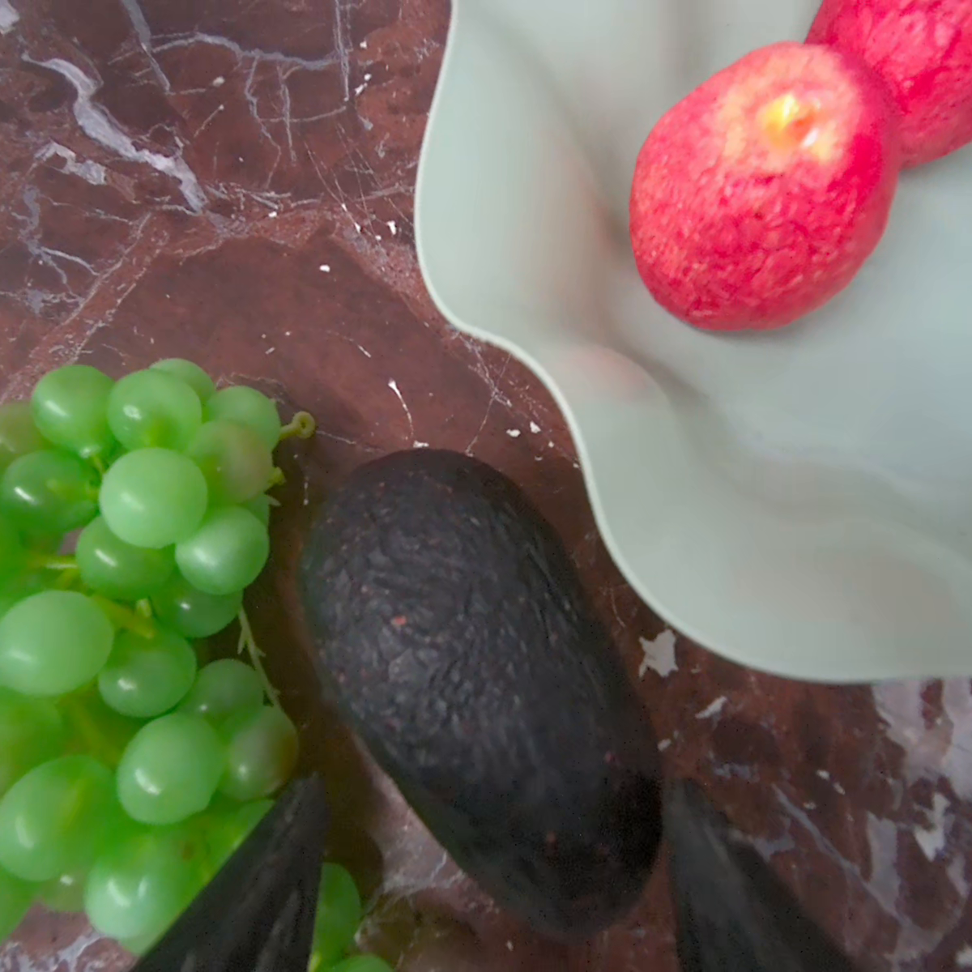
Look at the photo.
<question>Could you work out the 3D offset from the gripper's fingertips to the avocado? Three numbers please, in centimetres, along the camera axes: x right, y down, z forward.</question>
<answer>(-0.2, -2.4, -0.3)</answer>
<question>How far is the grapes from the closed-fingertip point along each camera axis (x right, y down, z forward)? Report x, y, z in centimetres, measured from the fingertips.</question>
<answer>(-7.5, -2.5, 0.9)</answer>
